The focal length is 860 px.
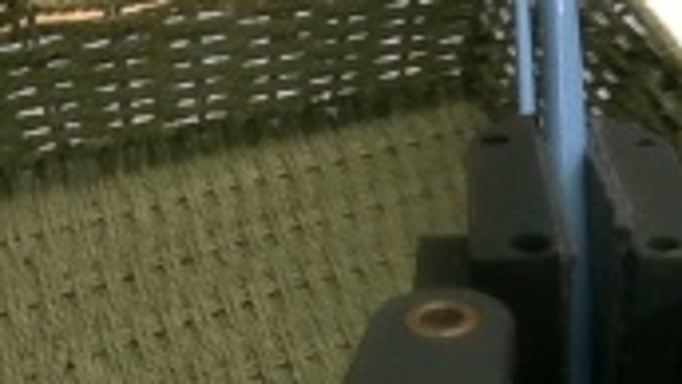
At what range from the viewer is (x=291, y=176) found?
35.6 cm

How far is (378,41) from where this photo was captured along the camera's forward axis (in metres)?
0.361

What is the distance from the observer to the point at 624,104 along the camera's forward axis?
0.270 m

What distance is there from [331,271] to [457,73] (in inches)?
4.54

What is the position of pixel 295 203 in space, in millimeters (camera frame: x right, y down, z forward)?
(-16, 5, 348)

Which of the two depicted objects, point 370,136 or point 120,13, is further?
point 370,136

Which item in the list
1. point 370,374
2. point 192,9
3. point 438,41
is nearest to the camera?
point 370,374

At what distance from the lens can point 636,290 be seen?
0.082m

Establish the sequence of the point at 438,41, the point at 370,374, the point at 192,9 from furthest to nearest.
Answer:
the point at 438,41 → the point at 192,9 → the point at 370,374

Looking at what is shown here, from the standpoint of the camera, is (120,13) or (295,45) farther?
(295,45)

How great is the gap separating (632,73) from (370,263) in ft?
0.403

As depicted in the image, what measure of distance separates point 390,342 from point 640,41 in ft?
0.681

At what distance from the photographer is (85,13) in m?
0.326

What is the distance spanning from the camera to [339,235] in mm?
338

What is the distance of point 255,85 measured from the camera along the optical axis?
0.358 metres

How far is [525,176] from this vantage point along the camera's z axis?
0.336 feet

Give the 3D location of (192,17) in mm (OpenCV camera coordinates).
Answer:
(-51, -62, 331)

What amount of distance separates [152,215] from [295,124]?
7.1 centimetres

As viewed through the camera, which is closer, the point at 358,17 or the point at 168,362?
the point at 168,362

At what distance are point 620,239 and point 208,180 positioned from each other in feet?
0.913

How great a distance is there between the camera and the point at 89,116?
34.6cm

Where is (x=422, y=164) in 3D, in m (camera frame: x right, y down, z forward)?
(0.035, -0.012, 0.365)

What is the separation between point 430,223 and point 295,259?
5.5 cm
